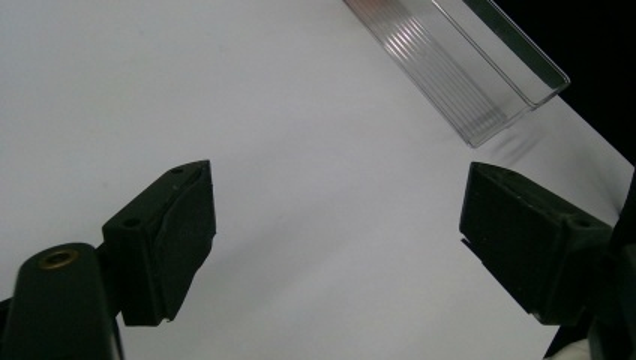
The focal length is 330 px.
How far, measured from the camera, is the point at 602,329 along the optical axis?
6.4 cm

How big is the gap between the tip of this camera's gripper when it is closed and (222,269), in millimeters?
121

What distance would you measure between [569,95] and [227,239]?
557 mm

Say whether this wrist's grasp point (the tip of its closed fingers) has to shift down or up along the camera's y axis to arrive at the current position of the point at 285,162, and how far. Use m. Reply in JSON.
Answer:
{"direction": "up", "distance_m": 0.021}

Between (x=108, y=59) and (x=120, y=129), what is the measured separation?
6.5 cm

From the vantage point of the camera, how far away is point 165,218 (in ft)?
0.239

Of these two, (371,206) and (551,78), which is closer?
(371,206)

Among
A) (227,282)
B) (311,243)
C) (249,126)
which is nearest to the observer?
(227,282)

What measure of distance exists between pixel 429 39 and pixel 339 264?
322mm

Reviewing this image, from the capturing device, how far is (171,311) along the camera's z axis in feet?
0.248

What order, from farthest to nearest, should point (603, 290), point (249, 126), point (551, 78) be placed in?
1. point (551, 78)
2. point (249, 126)
3. point (603, 290)

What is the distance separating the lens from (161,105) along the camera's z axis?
0.785 ft

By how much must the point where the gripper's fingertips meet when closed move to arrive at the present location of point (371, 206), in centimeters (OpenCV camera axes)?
(3.3, 1.4, 15.0)

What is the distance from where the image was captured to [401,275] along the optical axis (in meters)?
0.243

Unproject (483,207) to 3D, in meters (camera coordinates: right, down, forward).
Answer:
(0.047, 0.008, 0.092)

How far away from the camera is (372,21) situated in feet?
1.271

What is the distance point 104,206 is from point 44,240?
0.107ft

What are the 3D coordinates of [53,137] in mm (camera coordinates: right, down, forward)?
(-166, -27, 202)

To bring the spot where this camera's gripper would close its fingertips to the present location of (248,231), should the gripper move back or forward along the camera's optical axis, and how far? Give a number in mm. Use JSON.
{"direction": "forward", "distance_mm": 104}

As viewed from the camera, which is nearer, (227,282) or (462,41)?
(227,282)

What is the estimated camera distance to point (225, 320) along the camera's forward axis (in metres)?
0.188

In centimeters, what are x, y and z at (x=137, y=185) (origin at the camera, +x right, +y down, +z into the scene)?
(-11.5, 0.3, 20.7)

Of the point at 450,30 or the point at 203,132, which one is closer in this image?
the point at 203,132

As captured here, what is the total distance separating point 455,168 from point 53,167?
32.0cm

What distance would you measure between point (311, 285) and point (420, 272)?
3.56 inches

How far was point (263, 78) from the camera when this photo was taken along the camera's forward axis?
28.7cm

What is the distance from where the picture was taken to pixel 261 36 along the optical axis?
31.2cm
